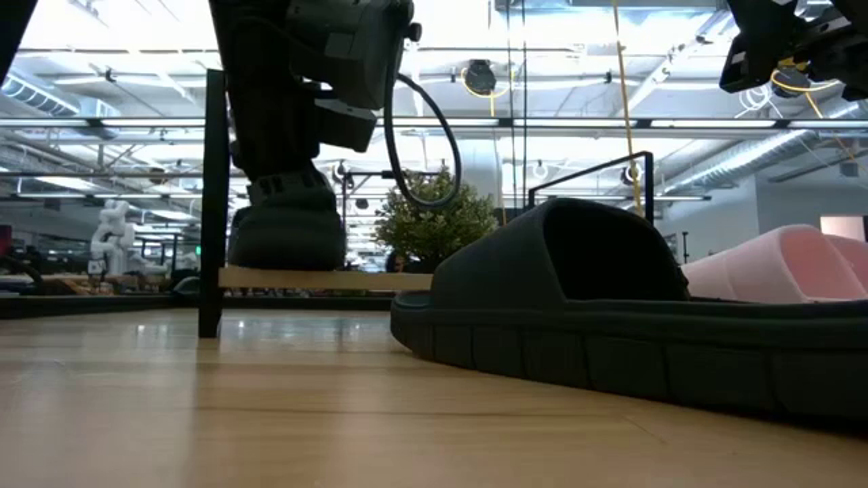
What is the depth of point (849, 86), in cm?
36.4
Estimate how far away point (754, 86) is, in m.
0.387
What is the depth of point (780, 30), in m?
0.351
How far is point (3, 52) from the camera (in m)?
0.378
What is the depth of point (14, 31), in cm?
38.0
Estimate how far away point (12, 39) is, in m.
0.381
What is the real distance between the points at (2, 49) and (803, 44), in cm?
66.6
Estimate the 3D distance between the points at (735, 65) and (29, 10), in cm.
63.4
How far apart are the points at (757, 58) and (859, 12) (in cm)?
7.4
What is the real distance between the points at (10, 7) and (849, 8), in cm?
63.3
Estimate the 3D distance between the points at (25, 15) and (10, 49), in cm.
3.2
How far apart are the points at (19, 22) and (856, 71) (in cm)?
67.8
